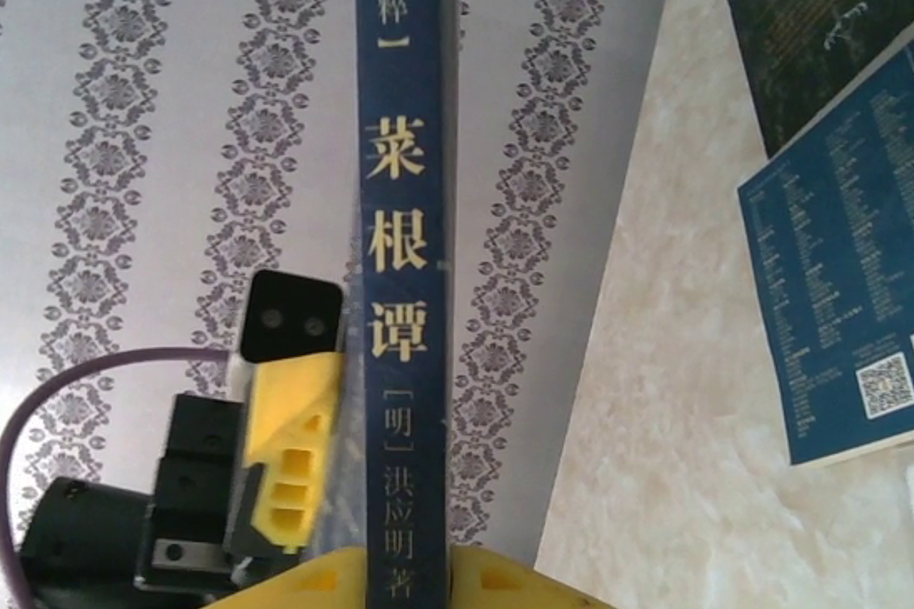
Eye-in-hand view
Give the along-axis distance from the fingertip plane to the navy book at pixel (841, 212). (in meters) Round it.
0.27 meters
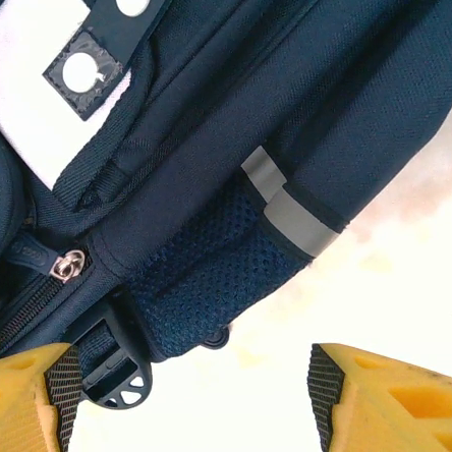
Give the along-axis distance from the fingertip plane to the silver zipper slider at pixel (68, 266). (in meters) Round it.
0.06 meters
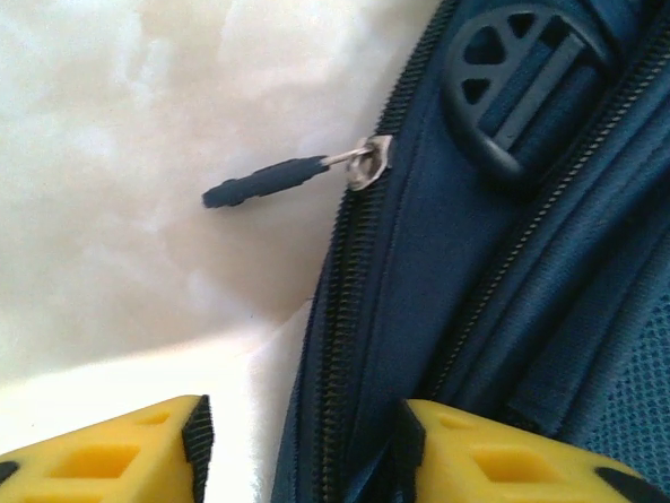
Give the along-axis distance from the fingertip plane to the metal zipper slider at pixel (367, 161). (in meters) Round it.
0.03 meters
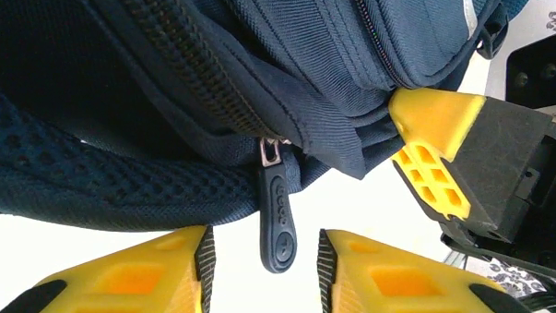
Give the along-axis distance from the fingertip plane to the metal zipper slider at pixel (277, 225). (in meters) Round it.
0.01 meters
